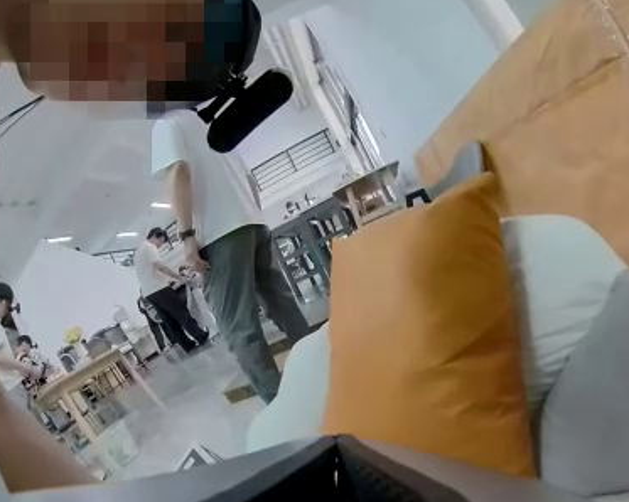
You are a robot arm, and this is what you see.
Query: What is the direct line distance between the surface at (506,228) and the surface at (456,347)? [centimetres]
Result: Approximately 26.9 centimetres
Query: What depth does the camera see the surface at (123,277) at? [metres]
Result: Approximately 5.270 metres
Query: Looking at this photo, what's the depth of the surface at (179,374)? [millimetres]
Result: Approximately 2369 millimetres
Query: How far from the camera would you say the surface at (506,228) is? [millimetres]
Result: Approximately 403 millimetres
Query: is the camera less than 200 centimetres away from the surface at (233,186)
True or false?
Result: True
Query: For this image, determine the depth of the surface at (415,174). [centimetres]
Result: Approximately 213.0 centimetres
